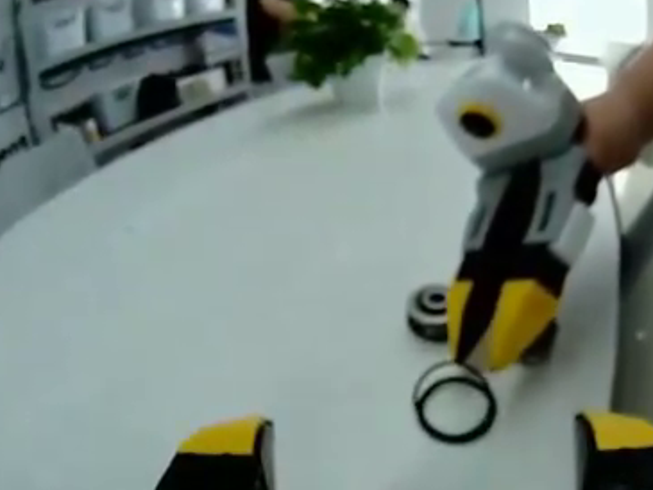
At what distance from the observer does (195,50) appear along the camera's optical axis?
2.495 m

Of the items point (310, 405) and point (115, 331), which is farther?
point (115, 331)

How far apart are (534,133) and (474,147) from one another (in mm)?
41

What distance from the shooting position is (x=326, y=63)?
0.829 meters

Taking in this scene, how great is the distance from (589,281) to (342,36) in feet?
2.469

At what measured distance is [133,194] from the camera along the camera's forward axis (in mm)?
672

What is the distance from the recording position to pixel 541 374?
196mm

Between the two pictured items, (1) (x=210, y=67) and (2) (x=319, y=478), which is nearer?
(2) (x=319, y=478)

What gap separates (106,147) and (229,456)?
2226 mm

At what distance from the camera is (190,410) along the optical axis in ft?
0.765

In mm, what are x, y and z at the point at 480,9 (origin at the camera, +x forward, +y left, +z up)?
(1742, -796, 1358)

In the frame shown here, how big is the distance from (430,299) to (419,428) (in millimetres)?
92

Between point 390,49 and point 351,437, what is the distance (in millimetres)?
871

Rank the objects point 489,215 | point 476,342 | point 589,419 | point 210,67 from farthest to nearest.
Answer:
point 210,67 > point 489,215 > point 476,342 > point 589,419

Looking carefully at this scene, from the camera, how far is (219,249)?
1.349ft

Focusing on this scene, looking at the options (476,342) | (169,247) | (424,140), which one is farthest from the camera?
(424,140)

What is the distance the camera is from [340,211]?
1.411 feet

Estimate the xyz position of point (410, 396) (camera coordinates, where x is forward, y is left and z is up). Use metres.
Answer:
(0.211, -0.047, -0.090)

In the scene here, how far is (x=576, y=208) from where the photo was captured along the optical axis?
0.165 metres

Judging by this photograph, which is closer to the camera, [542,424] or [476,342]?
[542,424]

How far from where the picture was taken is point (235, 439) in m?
0.097

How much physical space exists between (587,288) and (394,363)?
6.47 inches

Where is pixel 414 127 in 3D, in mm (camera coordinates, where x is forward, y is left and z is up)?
(675, -158, 220)
